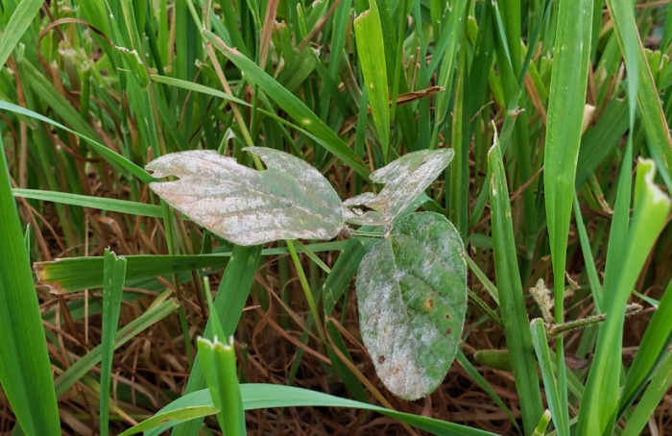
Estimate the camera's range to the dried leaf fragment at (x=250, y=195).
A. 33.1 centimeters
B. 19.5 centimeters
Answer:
A
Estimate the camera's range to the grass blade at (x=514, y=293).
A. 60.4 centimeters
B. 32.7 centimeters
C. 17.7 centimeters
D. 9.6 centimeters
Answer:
B
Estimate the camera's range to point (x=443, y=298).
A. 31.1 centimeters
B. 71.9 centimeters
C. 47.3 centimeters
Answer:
A
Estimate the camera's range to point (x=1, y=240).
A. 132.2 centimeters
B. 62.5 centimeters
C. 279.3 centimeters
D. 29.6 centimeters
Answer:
D
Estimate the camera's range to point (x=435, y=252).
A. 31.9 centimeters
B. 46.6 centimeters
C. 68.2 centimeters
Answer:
A
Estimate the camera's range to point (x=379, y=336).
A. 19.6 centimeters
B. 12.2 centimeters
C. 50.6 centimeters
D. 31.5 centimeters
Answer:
D
